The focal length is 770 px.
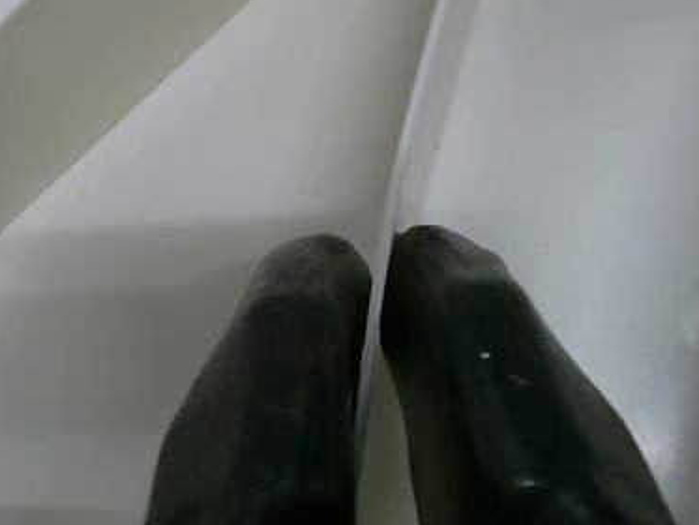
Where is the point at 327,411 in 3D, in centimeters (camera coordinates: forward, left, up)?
(6.4, 0.2, -1.2)

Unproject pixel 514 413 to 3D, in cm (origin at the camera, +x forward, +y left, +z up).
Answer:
(6.4, -1.4, -1.2)

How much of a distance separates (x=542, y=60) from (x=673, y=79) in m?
0.022

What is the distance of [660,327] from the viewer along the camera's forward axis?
0.378ft

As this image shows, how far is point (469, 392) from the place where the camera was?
2.64 inches

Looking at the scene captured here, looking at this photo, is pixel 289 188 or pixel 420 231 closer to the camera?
pixel 420 231

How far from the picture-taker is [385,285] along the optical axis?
94 millimetres

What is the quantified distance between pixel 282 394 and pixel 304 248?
2.7cm

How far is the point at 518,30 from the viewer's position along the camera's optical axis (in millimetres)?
130

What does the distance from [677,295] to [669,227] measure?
1.1 cm

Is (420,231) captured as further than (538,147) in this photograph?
No

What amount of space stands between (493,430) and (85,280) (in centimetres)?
8.9

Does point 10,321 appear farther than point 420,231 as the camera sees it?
Yes

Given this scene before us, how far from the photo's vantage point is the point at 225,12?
0.452 ft

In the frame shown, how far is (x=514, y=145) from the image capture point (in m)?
0.124

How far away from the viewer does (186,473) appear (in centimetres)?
6.1

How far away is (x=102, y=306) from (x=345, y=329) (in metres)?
0.069

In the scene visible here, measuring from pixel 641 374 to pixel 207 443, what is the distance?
0.245 ft

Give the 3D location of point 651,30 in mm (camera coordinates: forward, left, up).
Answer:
(132, -52, 40)

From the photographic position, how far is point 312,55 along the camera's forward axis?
13.7cm

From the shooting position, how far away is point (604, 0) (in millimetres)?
132
